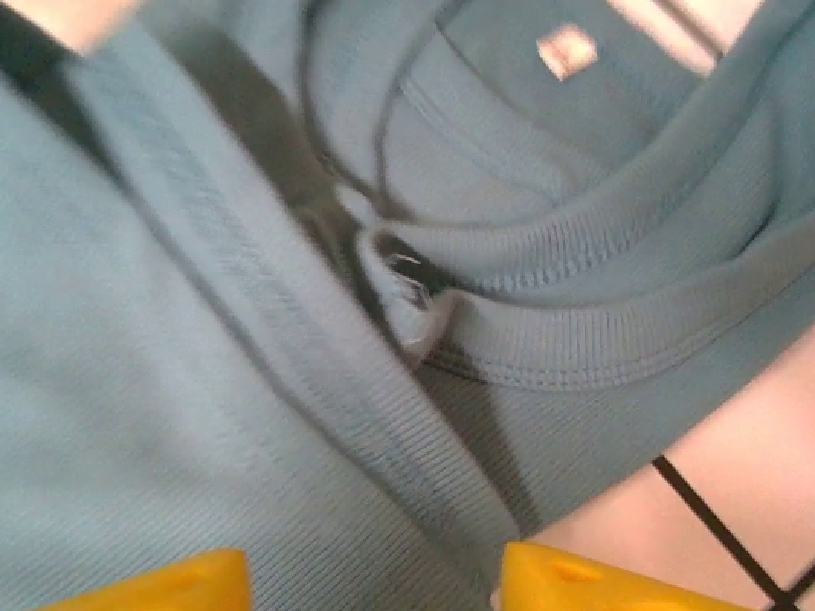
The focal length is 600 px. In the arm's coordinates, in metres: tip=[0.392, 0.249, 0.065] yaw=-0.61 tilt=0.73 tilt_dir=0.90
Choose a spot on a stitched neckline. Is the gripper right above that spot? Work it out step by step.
Stitched neckline: at (589, 344)
Spot straight below the gripper: (360, 558)
Offset right in the image ≈ 0.061 m
Offset up in the image ≈ 0.052 m
Image right, in the arm's axes = (cos(yaw), sin(yaw)) = (cos(-0.61), sin(-0.61)) = (0.820, -0.573)
Image up, in the arm's axes = (-sin(yaw), cos(yaw)) = (0.573, 0.820)
Move = offset right × image right + offset up × image up = 0.061 × (0.820, -0.573) + 0.052 × (0.573, 0.820) = (0.080, 0.008) m
New position = tip + move = (0.392, 0.249) + (0.080, 0.008) = (0.472, 0.257) m
Distance to move = √(0.080² + 0.008²) = 0.080 m
Lined up (within 0.02 m)? 0.080 ≥ 0.02, so no
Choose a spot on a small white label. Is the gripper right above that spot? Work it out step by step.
Small white label: at (566, 52)
Spot straight below the gripper: (360, 558)
Offset right in the image ≈ 0.064 m
Offset up in the image ≈ 0.141 m
Image right, in the arm's axes = (cos(yaw), sin(yaw)) = (cos(-0.61), sin(-0.61)) = (0.820, -0.573)
Image up, in the arm's axes = (-sin(yaw), cos(yaw)) = (0.573, 0.820)
Move = offset right × image right + offset up × image up = 0.064 × (0.820, -0.573) + 0.141 × (0.573, 0.820) = (0.133, 0.079) m
New position = tip + move = (0.392, 0.249) + (0.133, 0.079) = (0.525, 0.328) m
Distance to move = √(0.133² + 0.079²) = 0.155 m
Lined up (within 0.02 m)? 0.155 ≥ 0.02, so no
